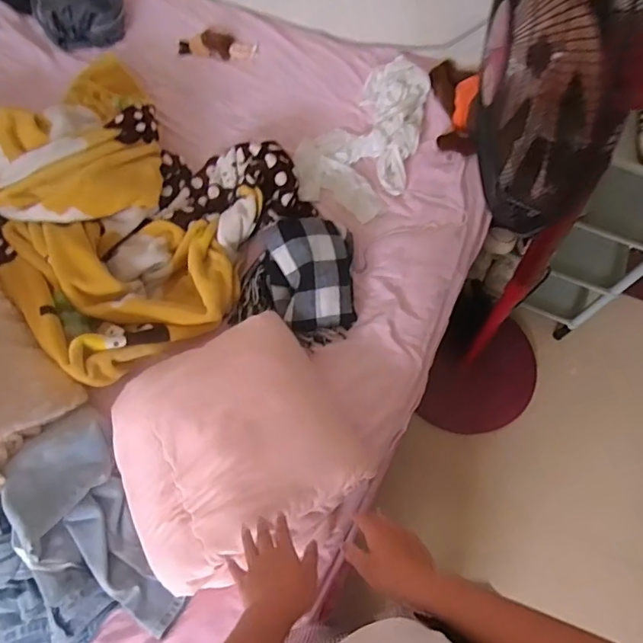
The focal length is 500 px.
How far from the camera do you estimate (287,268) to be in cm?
97.9

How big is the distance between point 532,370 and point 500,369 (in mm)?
96

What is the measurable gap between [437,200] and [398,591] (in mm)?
861

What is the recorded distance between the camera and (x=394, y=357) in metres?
0.962

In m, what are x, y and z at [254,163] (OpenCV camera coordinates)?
(-0.143, -0.339, 1.064)

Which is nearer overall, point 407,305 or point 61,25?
point 407,305

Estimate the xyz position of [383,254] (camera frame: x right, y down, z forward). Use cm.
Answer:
(13.3, -14.4, 106.2)

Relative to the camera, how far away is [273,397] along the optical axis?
821mm

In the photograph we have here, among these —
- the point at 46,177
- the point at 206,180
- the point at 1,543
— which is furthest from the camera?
the point at 206,180

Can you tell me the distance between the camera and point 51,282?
88.3cm

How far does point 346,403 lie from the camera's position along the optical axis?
87.9 cm

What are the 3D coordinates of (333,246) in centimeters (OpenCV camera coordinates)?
(2.3, -14.8, 97.6)

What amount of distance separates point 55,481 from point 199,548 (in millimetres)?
255

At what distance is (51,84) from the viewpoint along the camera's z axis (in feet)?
4.061

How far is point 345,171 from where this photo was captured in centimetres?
115.6

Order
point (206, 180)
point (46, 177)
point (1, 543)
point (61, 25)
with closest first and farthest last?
point (1, 543)
point (46, 177)
point (206, 180)
point (61, 25)

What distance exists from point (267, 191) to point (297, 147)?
0.193 meters

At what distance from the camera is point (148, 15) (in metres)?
1.348

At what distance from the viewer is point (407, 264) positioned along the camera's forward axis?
41.25 inches

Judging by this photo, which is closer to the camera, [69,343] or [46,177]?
[69,343]

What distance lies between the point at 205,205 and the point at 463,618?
0.900 m

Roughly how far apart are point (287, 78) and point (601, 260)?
991 mm

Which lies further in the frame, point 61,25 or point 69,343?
point 61,25
